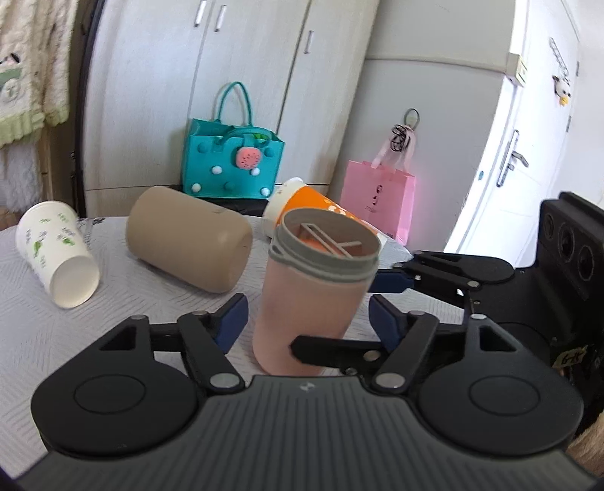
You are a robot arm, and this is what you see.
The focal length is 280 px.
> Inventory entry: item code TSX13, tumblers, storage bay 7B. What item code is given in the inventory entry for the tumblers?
The item code for the tumblers is TSX13.
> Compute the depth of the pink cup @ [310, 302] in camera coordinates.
It's roughly 14.0 centimetres from the lens.
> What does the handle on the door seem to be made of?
Metal
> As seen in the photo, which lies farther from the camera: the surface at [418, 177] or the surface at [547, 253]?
The surface at [418, 177], it's more distant.
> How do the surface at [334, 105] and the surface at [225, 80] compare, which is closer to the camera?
That would be the surface at [225, 80].
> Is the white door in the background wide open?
No, the white door appears to be shut.
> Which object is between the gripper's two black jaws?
The pink cup with the grey rim is between the gripper's jaws.
